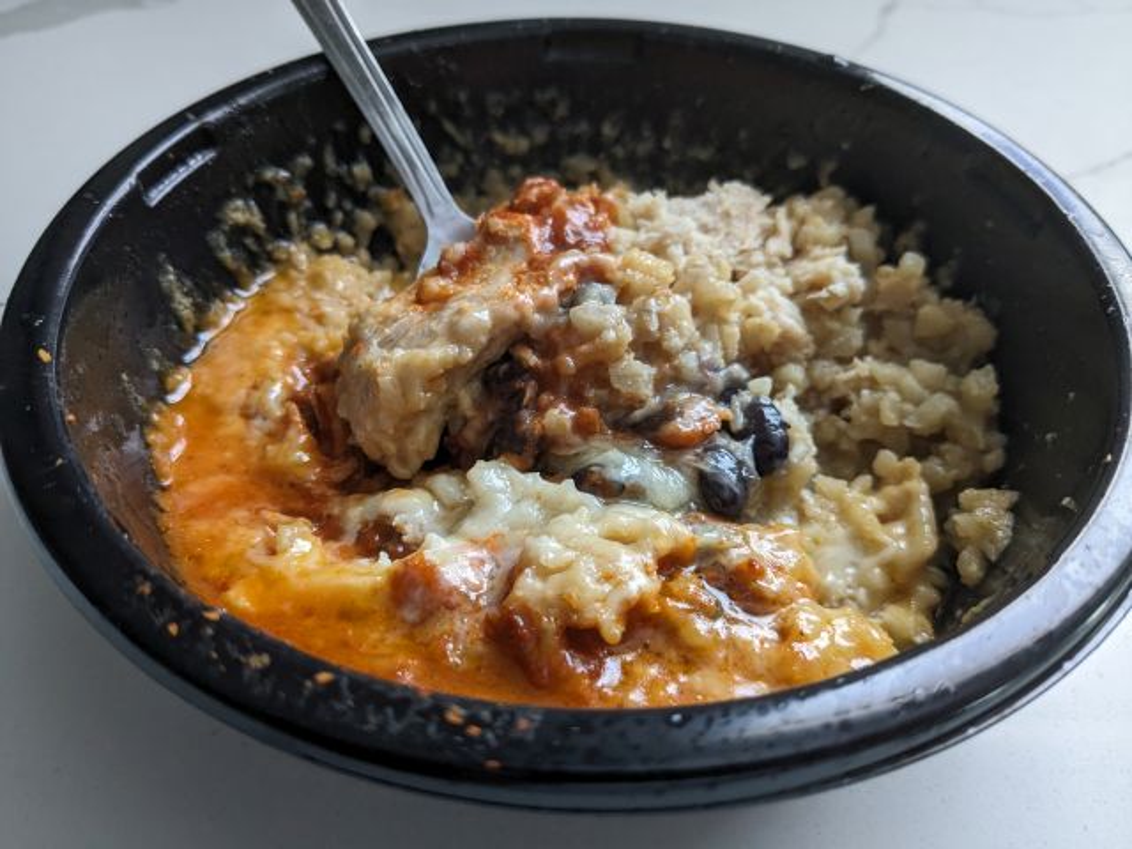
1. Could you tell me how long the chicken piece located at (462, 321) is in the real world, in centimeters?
Somewhere around 5.1 cm.
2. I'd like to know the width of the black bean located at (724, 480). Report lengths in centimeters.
Probably around 0.8 cm.
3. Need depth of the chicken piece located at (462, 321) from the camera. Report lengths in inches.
Roughly 9.8 in from the viewpoint.
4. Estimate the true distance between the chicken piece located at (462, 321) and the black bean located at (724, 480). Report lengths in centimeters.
Approximately 4.5 cm.
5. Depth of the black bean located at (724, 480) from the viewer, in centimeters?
The black bean located at (724, 480) sits about 24.7 cm away.
